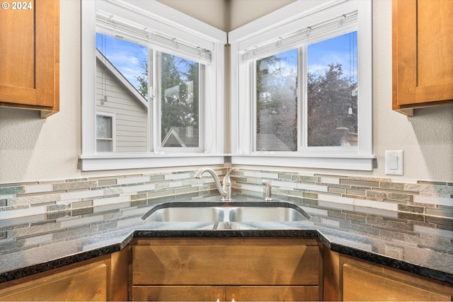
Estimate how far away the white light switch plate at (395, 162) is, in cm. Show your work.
Opposite edges: (394, 150), (394, 175)
Real size ≈ 12.8 cm
Size in the image = 175 − 150 = 25 px
Focal length ≈ 280 px
Depth = focal length × real size ÷ size in the image = 280 × 12.8 ÷ 25 = 143.4 cm
